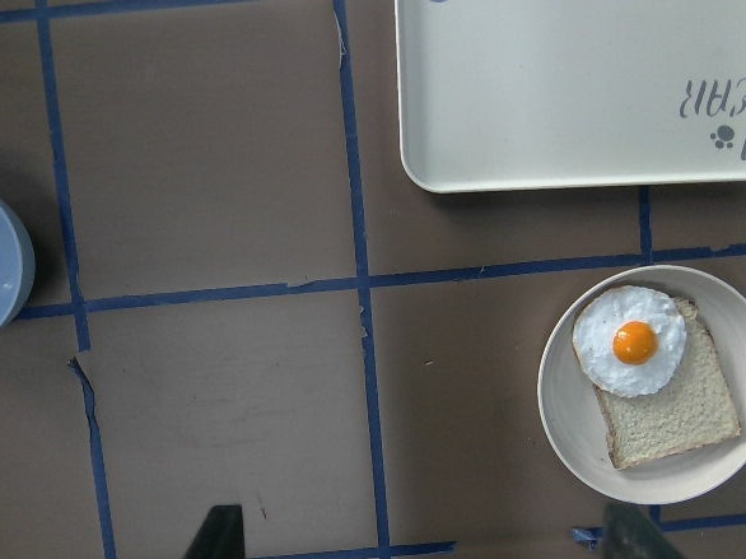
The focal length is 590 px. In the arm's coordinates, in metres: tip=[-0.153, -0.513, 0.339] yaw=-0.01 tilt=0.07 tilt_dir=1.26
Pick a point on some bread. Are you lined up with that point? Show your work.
Bread: at (690, 414)
Spot straight below the gripper: (382, 355)
Offset right in the image: about 0.255 m
Offset up in the image: about -0.052 m
Image right, in the arm's axes = (cos(yaw), sin(yaw)) = (cos(-0.01), sin(-0.01)) = (1.000, -0.010)
Image up, in the arm's axes = (-sin(yaw), cos(yaw)) = (0.010, 1.000)
Move = offset right * image right + offset up * image up = 0.255 * (1.000, -0.010) + (-0.052) * (0.010, 1.000) = (0.254, -0.055) m
Target = tip + move = (-0.153, -0.513) + (0.254, -0.055) = (0.101, -0.568) m
Length of the move = sqrt(0.254^2 + (-0.055)^2) = 0.260 m
Lined up (within 0.02 m)? 0.260 >= 0.02, so no
